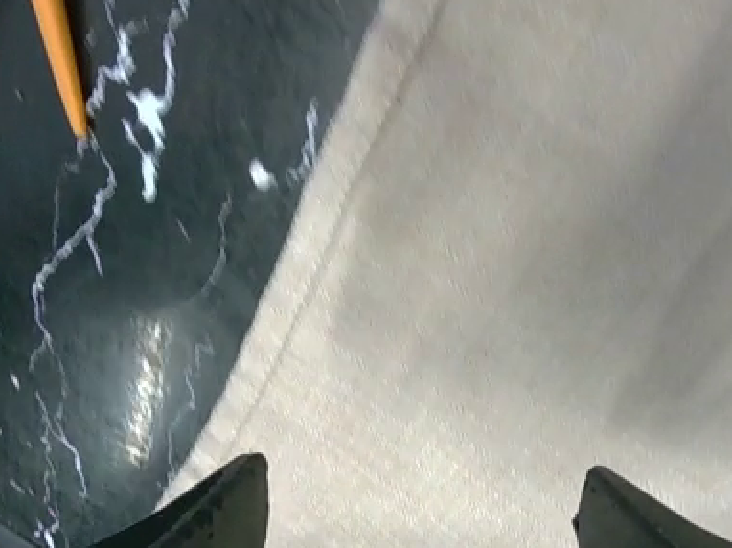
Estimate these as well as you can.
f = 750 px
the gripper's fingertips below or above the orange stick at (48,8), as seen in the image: below
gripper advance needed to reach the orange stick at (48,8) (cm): 8.6
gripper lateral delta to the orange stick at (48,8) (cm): left: 8.0
